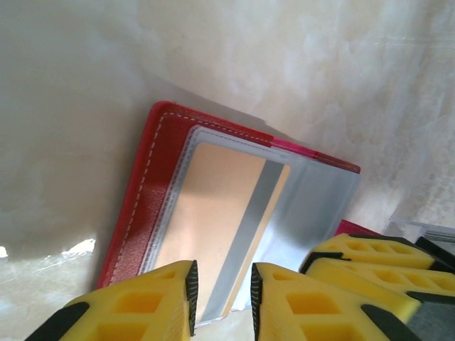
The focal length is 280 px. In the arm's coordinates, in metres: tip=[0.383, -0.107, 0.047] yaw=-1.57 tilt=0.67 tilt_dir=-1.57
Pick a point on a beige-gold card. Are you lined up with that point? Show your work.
Beige-gold card: at (231, 187)
Where the gripper would land if lowered vertically: (185, 236)
Offset right in the picture ≈ 0.027 m
Offset up in the picture ≈ 0.011 m
Picture right, in the arm's axes = (cos(yaw), sin(yaw)) = (cos(-1.57), sin(-1.57)) = (0.001, -1.000)
Picture up, in the arm's axes = (-sin(yaw), cos(yaw)) = (1.000, 0.001)
Move = offset right * picture right + offset up * picture up = 0.027 * (0.001, -1.000) + 0.011 * (1.000, 0.001) = (0.011, -0.027) m
Goal = tip + move = (0.383, -0.107) + (0.011, -0.027) = (0.394, -0.134) m
Distance to move = sqrt(0.011^2 + (-0.027)^2) = 0.029 m
Lined up (within 0.02 m)? 0.029 >= 0.02, so no
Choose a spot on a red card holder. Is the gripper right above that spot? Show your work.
Red card holder: at (169, 123)
Where the gripper would land if lowered vertically: (185, 236)
Offset right in the picture ≈ -0.003 m
Offset up in the picture ≈ 0.046 m
Picture right, in the arm's axes = (cos(yaw), sin(yaw)) = (cos(-1.57), sin(-1.57)) = (0.001, -1.000)
Picture up, in the arm's axes = (-sin(yaw), cos(yaw)) = (1.000, 0.001)
Move = offset right * picture right + offset up * picture up = -0.003 * (0.001, -1.000) + 0.046 * (1.000, 0.001) = (0.046, 0.003) m
Goal = tip + move = (0.383, -0.107) + (0.046, 0.003) = (0.429, -0.104) m
Distance to move = sqrt(0.046^2 + 0.003^2) = 0.046 m
Lined up (within 0.02 m)? 0.046 >= 0.02, so no
